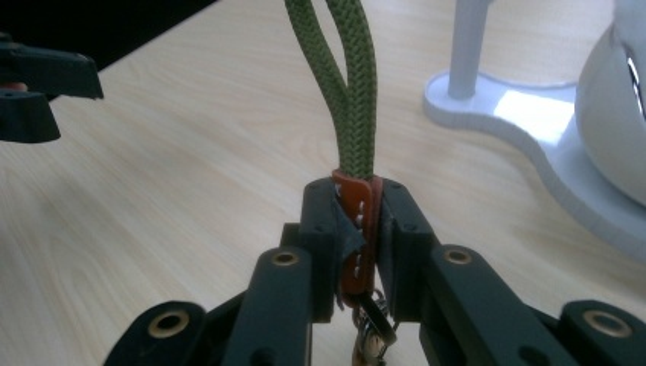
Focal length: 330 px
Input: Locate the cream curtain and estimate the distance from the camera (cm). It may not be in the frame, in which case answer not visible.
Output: not visible
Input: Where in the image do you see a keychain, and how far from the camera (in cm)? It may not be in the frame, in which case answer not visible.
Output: (351,99), 8 cm
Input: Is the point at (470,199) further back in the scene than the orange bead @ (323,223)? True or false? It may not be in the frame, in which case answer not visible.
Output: not visible
